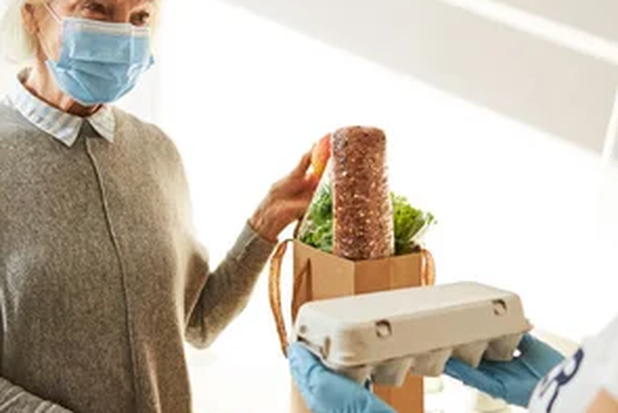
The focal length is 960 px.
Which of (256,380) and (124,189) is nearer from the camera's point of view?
(124,189)

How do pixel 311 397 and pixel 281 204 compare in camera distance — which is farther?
pixel 281 204

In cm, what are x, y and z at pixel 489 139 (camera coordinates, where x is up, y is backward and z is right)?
(15, -214, 40)

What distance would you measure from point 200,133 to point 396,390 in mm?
1379

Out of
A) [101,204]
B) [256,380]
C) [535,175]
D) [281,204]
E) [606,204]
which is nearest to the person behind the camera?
[606,204]

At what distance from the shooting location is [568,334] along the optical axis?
2072mm

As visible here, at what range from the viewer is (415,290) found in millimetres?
1285

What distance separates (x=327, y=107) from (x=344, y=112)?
55mm

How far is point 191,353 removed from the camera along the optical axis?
2730 millimetres

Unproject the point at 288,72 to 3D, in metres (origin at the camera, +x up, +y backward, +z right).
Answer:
(0.35, -2.50, -0.06)

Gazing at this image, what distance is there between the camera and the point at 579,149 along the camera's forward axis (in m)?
2.01

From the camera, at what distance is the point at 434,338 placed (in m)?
1.20

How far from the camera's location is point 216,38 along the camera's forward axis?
263cm

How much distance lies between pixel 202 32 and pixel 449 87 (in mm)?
802

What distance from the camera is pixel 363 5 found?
7.59 ft

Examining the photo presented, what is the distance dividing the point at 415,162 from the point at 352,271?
32.4 inches

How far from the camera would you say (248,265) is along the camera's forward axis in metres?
1.67

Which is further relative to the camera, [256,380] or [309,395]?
[256,380]

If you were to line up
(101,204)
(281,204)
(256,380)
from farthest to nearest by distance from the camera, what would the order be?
(256,380)
(281,204)
(101,204)

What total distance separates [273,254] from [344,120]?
30.8 inches

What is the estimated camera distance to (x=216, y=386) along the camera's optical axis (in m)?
2.62

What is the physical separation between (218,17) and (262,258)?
1130 mm

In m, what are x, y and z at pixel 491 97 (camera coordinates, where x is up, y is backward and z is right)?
(0.24, -2.13, 0.40)
